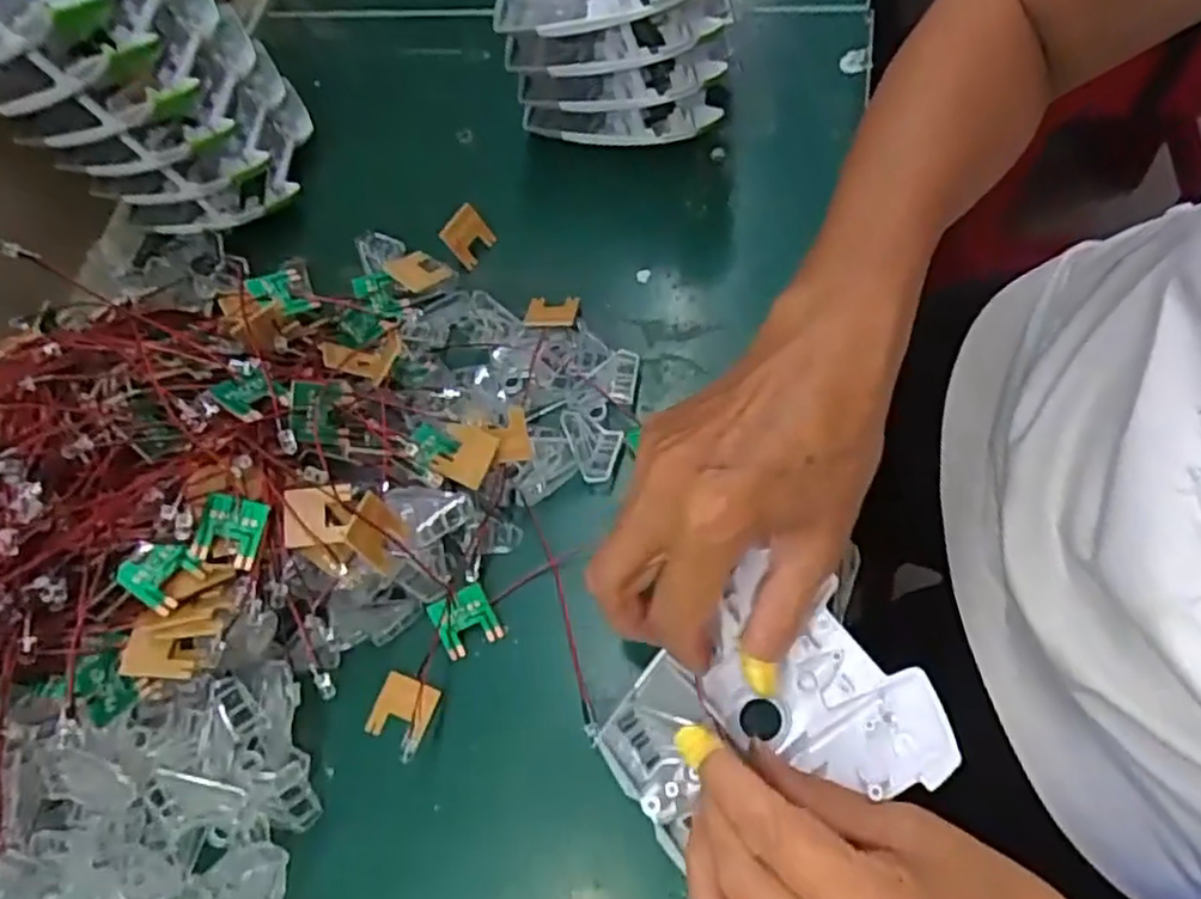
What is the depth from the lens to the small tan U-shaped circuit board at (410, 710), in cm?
33.7
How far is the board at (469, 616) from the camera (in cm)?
34.5
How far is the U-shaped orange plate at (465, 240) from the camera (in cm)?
43.3
